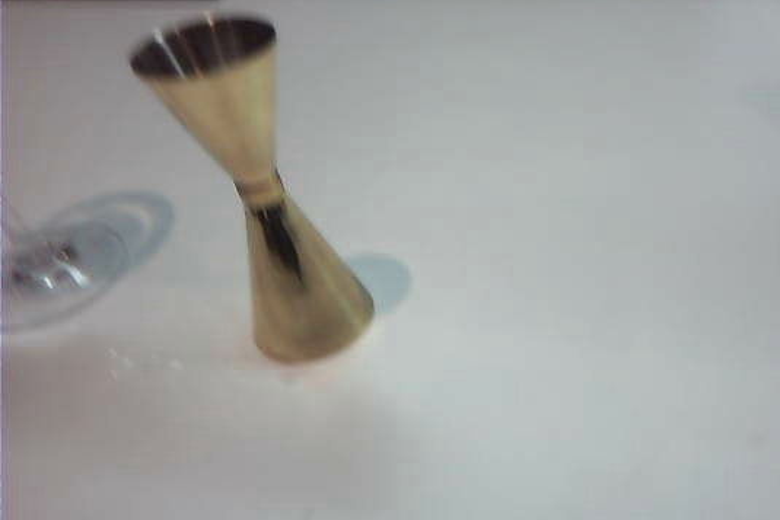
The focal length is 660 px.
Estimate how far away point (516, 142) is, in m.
0.377
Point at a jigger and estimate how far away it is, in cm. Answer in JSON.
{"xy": [209, 67], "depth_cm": 19.0}
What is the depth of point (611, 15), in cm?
48.6
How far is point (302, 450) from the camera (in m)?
0.240
